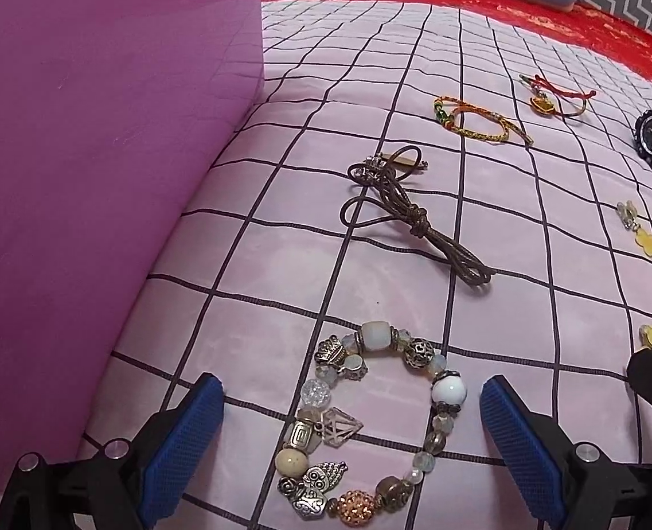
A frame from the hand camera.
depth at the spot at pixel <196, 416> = 9 cm
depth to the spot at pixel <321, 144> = 19 cm
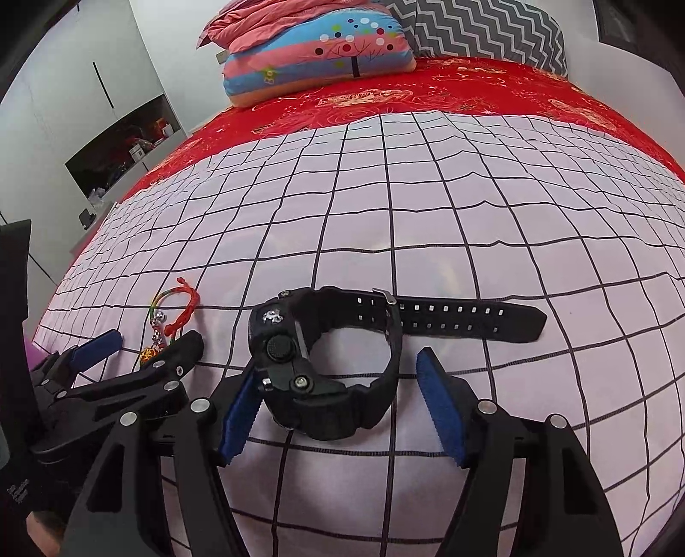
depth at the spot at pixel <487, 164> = 20 cm
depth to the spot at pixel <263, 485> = 9 cm
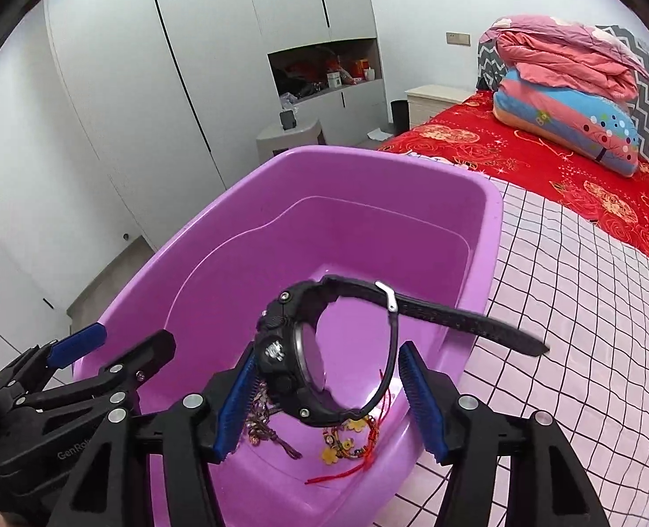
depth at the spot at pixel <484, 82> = 117 cm
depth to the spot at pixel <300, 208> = 34 cm
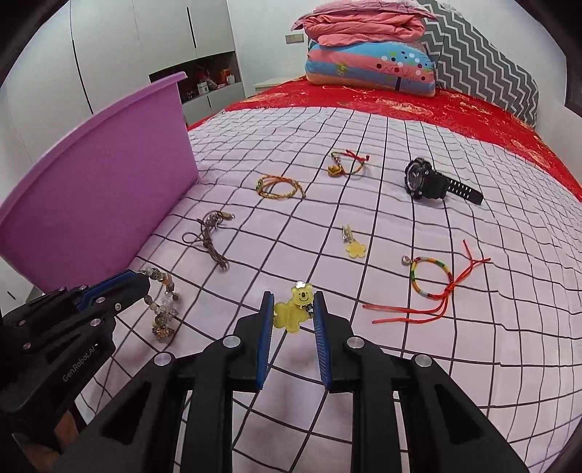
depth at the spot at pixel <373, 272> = 20 cm
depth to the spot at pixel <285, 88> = 92 cm
